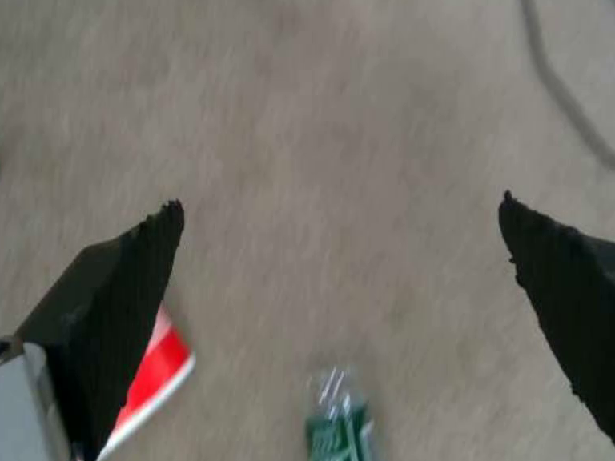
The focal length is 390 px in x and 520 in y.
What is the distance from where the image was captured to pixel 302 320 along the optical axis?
0.387 meters

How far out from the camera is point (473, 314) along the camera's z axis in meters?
0.424

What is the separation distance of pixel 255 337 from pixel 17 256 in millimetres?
221

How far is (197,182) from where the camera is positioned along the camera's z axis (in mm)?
401

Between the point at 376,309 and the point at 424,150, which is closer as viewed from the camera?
the point at 376,309

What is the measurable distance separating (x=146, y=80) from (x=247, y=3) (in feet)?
0.457

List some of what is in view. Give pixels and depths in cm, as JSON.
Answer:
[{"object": "bottle", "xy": [339, 429], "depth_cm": 31.0}, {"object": "wrapper", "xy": [155, 372], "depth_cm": 33.2}]

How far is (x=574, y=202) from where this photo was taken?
488 millimetres

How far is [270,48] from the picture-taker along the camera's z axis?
0.456 metres

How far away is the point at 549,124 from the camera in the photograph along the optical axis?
1.680ft

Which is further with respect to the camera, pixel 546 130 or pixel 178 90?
pixel 546 130

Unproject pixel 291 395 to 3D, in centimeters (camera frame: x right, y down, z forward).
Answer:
(-1.4, 11.6, 36.9)

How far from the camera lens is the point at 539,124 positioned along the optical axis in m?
0.509

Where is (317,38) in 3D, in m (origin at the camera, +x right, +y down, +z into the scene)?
(0.013, -0.177, 0.473)

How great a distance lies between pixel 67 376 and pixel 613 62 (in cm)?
73.2

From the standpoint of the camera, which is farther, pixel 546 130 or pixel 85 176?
pixel 546 130

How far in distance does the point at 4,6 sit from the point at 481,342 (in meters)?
0.571

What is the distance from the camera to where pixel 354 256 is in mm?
414
